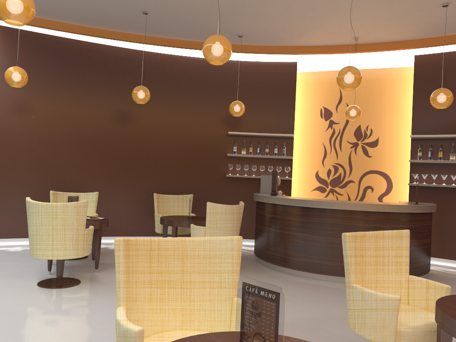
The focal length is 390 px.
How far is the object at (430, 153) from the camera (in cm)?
705.2
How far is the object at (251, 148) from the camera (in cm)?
807.8
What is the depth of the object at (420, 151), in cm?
713.5
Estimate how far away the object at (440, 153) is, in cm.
697.5
